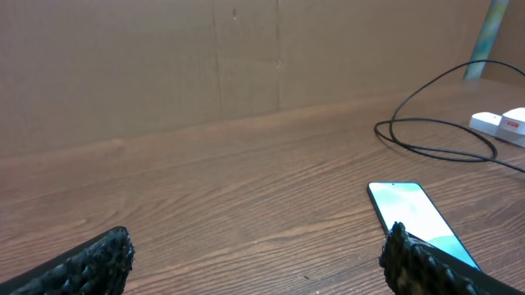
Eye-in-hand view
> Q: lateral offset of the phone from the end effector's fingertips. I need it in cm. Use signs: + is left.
-18.5
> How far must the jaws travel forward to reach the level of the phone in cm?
21.0
